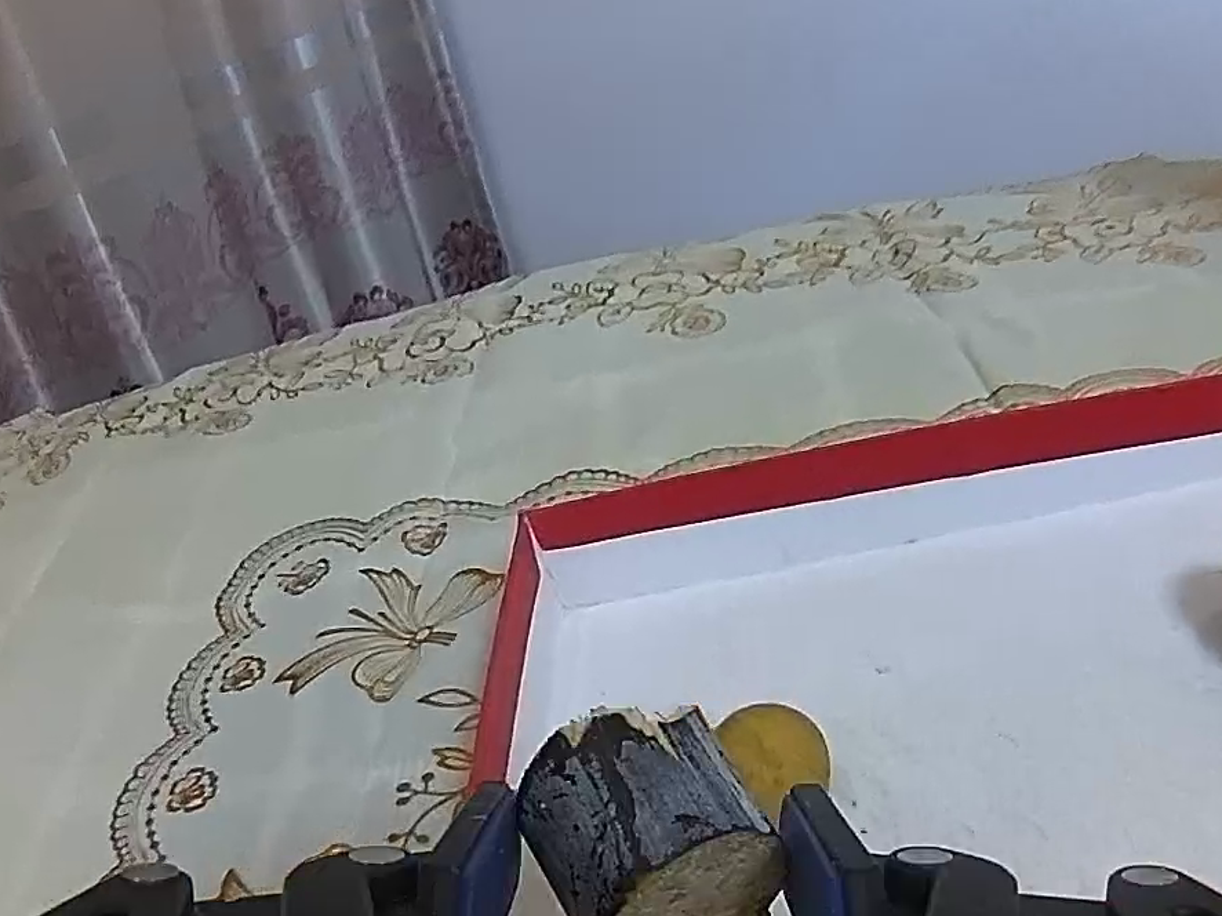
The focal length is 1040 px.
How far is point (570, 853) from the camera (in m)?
0.134
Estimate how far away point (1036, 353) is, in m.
0.380
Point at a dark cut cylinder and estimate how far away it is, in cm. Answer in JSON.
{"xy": [661, 858], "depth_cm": 12.7}
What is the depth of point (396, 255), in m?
1.182
